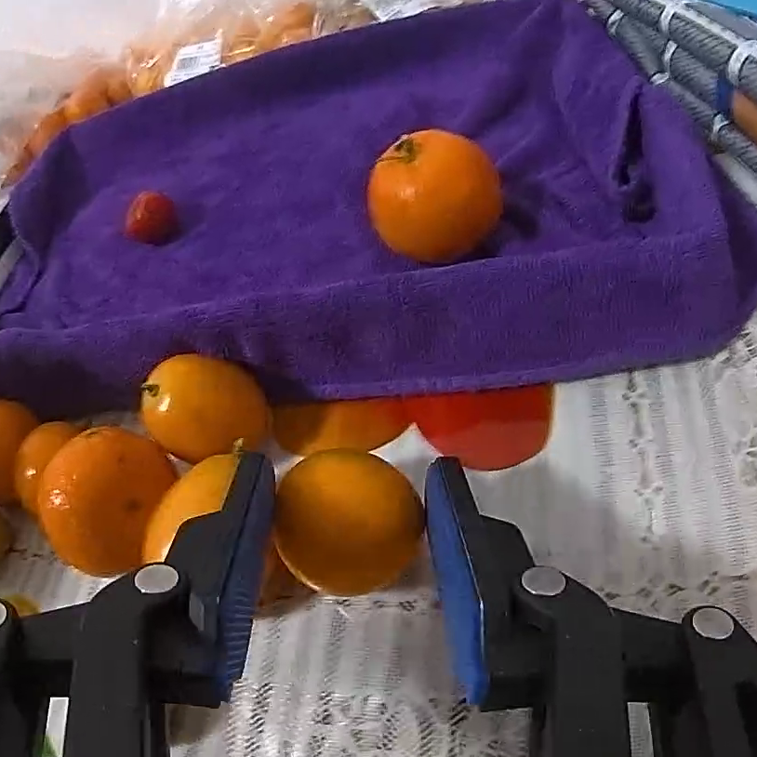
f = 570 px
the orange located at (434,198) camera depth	164 mm
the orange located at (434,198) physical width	42 mm
